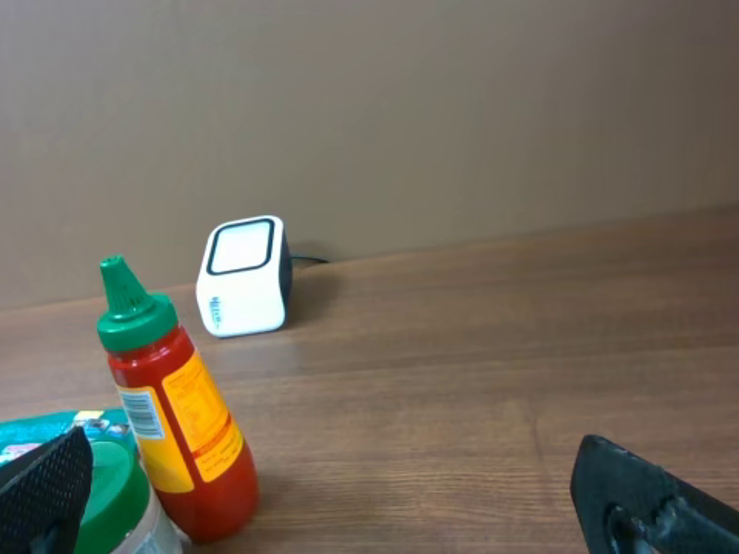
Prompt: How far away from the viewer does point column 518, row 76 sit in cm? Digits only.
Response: 53

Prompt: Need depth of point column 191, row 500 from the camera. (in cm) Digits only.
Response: 28

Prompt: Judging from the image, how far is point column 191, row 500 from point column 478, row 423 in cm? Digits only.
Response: 19

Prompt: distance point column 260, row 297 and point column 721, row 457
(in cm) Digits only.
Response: 37

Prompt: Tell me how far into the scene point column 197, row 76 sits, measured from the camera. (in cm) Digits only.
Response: 54

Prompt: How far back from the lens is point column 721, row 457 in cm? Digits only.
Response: 30

